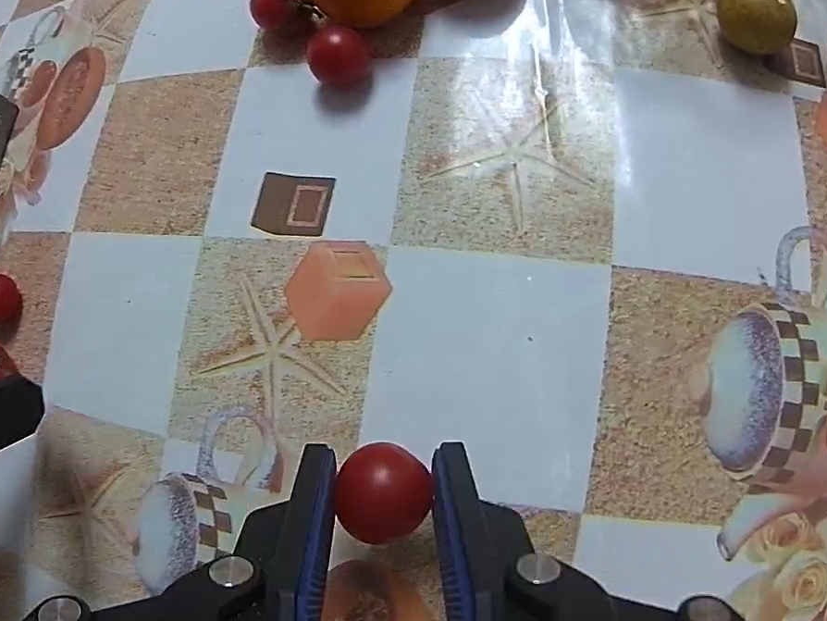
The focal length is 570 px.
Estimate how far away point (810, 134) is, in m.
0.13
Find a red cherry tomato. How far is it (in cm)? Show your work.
Position in the image: (381, 491)
Edge pixels: (346, 528), (417, 458)
Apparent span = sqrt((417 - 346)^2 + (528 - 458)^2) = 100 px
Actual span ≈ 2.1 cm
Distance = focal length * actual span / apparent span = 570 * 2.1 / 100 = 12.0 cm
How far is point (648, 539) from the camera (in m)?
0.13
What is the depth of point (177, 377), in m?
0.17
